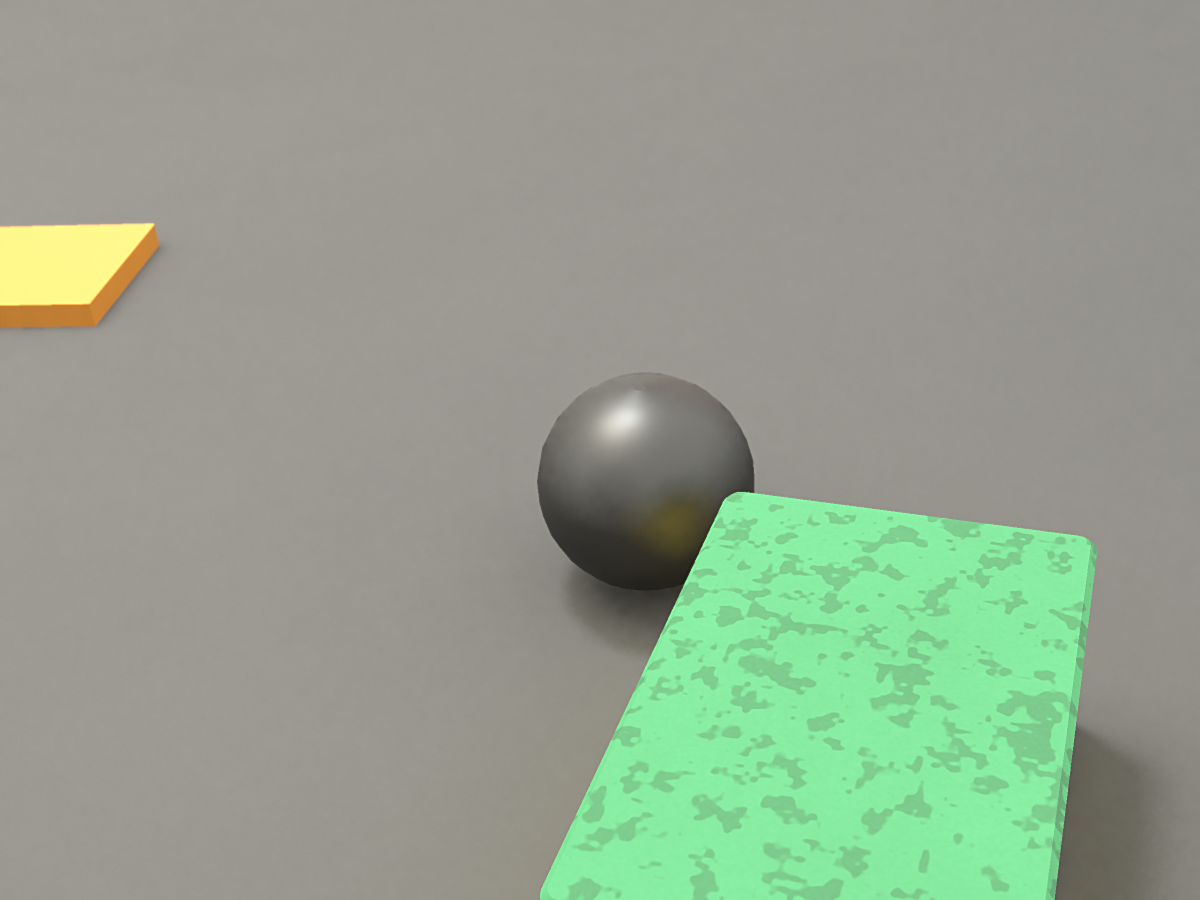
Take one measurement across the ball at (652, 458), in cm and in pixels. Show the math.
True size ≈ 3.9 cm
Endpoints: (573, 562), (705, 390)
Size in the image = √((705 - 573)² + (562 - 390)²) = 217 px
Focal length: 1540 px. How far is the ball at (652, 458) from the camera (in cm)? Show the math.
Distance = focal length × true size / size in the image = 1540 × 3.9 / 217 = 27.7 cm
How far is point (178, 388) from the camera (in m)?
0.366
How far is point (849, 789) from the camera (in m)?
0.192
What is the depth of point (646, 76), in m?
0.528
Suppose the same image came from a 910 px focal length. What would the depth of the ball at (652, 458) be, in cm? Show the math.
Distance = focal length × true size / size in the image = 910 × 3.9 / 217 = 16.4 cm
